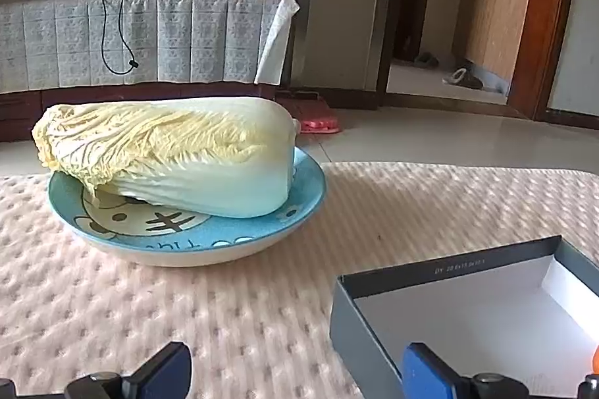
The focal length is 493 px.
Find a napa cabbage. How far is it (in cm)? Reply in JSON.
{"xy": [167, 155], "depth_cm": 31.4}
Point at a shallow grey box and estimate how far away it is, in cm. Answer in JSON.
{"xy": [431, 278], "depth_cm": 27.4}
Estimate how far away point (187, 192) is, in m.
0.324
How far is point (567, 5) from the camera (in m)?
2.085
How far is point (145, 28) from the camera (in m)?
1.444
